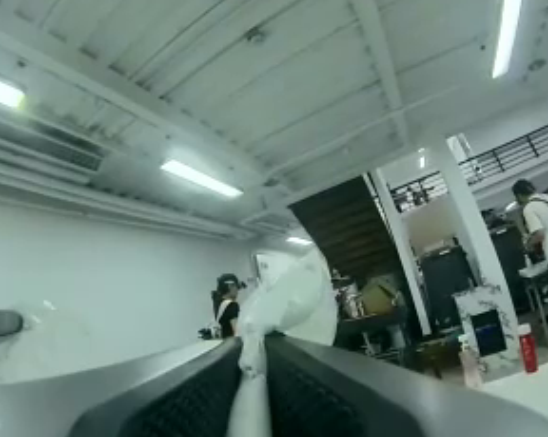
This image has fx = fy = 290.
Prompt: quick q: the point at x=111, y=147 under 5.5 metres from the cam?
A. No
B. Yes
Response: B. Yes

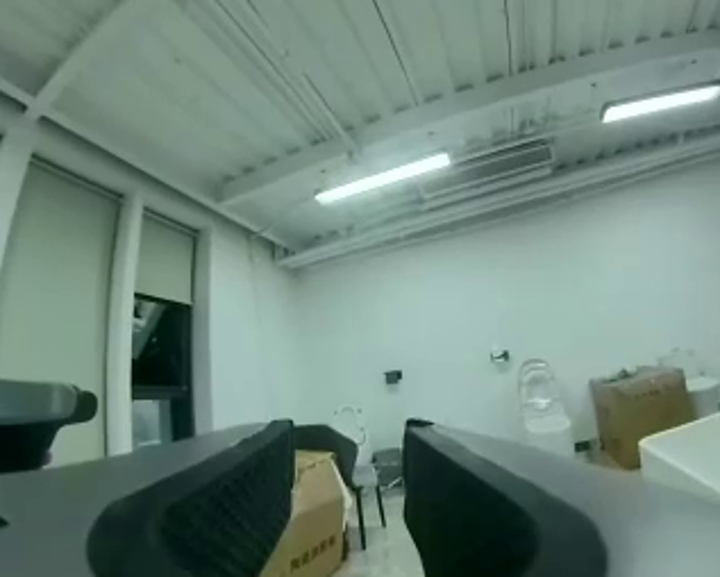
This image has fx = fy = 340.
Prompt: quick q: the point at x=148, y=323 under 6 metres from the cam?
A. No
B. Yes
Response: B. Yes

